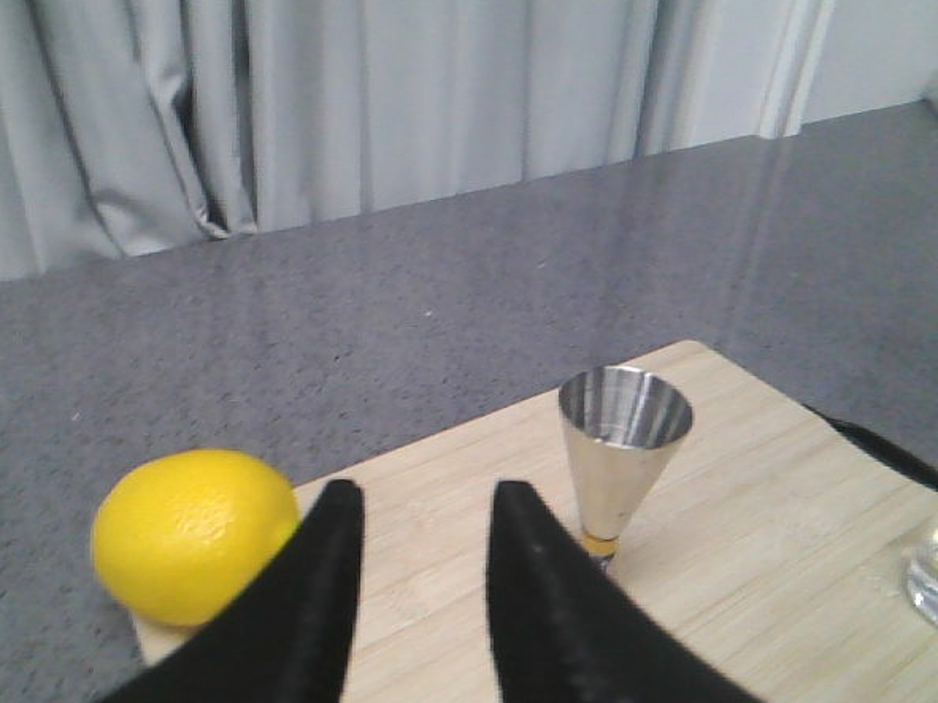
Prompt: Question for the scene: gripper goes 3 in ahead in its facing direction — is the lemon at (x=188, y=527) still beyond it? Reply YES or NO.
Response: YES

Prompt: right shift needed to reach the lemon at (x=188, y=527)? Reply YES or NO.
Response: NO

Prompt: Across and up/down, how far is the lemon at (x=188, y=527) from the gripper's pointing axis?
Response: left by 3.6 in, down by 4.4 in

